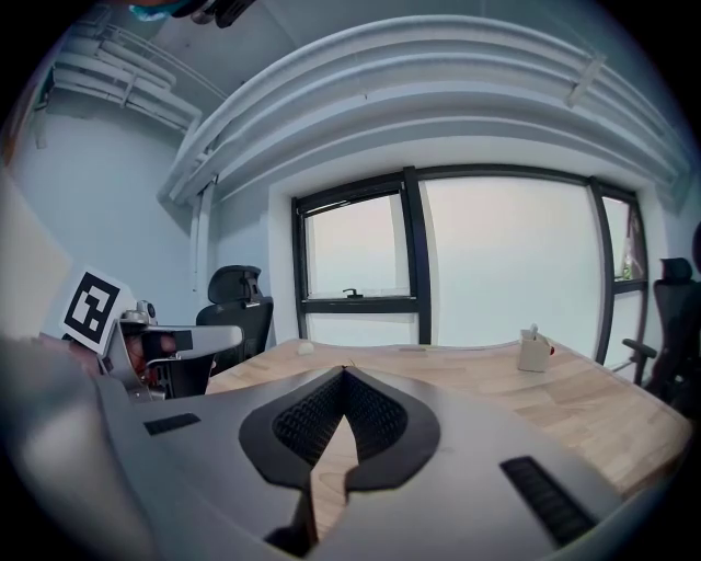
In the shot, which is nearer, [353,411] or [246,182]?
[353,411]

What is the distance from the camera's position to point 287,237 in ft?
3.714

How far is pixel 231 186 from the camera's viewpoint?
44.15 inches

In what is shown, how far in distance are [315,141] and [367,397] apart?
1234mm

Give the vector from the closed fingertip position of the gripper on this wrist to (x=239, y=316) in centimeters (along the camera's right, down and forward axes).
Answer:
(-49.8, 10.4, 55.7)

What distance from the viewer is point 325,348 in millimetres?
735

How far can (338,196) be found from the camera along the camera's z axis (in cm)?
108.6

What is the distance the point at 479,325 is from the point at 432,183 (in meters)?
0.961

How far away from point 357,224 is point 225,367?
113.0 centimetres

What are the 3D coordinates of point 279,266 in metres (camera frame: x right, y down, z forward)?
(-0.469, -0.099, 1.050)

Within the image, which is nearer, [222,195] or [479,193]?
[479,193]

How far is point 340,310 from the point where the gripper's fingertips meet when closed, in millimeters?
1021

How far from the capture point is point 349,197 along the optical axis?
105.8 cm

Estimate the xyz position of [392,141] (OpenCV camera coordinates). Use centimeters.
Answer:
(22.1, -73.0, 69.9)

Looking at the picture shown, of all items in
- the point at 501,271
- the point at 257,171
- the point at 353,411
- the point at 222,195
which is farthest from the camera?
the point at 222,195

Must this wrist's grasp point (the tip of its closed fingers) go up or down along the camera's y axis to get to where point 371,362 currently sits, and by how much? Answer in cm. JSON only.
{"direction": "down", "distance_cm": 25.2}

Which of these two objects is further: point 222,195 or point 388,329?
point 222,195

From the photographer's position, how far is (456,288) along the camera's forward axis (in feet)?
2.978

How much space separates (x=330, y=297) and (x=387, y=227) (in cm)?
62.3

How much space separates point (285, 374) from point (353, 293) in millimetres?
688

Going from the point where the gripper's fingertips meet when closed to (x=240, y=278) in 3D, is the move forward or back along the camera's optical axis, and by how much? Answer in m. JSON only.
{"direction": "forward", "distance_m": 0.579}

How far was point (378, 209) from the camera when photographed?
3.449ft

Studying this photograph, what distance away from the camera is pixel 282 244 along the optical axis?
3.537ft

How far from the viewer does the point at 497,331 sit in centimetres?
81.2

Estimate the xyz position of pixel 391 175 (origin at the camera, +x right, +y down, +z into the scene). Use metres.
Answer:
(0.269, -0.692, 0.958)

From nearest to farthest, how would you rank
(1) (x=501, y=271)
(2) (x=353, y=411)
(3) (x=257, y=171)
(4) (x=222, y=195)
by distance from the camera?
(2) (x=353, y=411), (1) (x=501, y=271), (3) (x=257, y=171), (4) (x=222, y=195)

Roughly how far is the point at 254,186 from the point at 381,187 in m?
0.924
